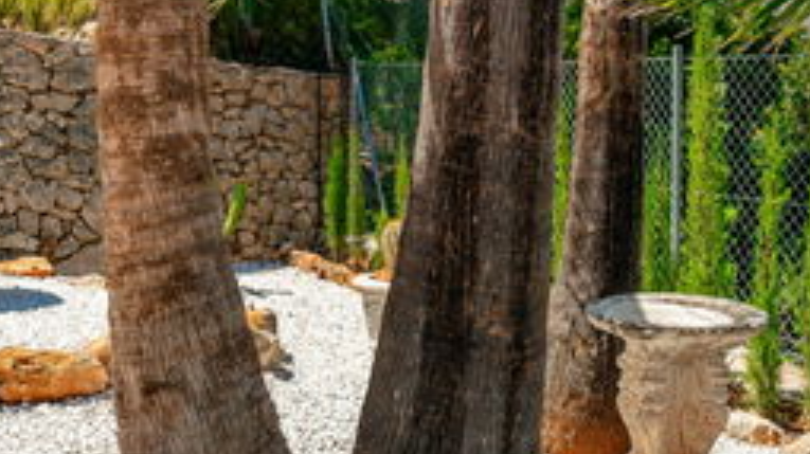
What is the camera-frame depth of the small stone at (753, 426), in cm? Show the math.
Edges: (726, 420), (789, 440)
Actual size across the view ≈ 29.9 cm
Size in the image = sqrt((789 - 726)^2 + (440 - 420)^2) = 66 px
Focal length ≈ 950 px
Depth = focal length * actual size / size in the image = 950 * 29.9 / 66 = 430.4 cm
